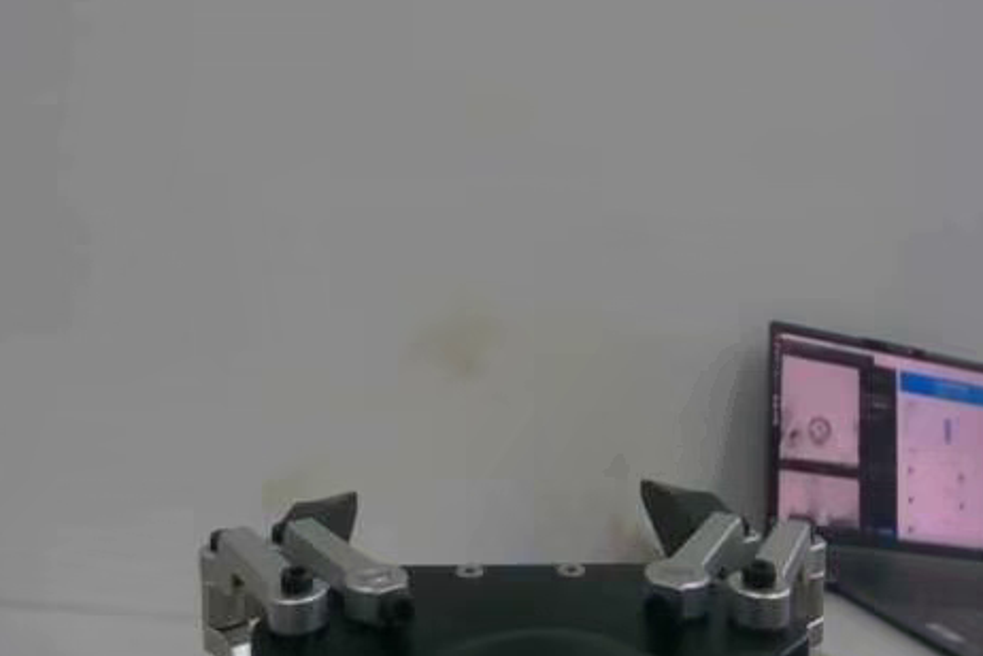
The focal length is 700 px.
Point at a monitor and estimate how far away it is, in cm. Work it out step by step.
Position in the image: (888, 452)
Edges: (879, 545), (901, 346)
Apparent size = √((901 − 879)² + (545 − 346)²) = 200 px
Actual size ≈ 23.2 cm
Distance from the camera = focal length × actual size / apparent size = 700 × 23.2 / 200 = 81.2 cm
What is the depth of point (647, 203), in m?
0.792
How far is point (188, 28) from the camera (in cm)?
68.9
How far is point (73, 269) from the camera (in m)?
0.686
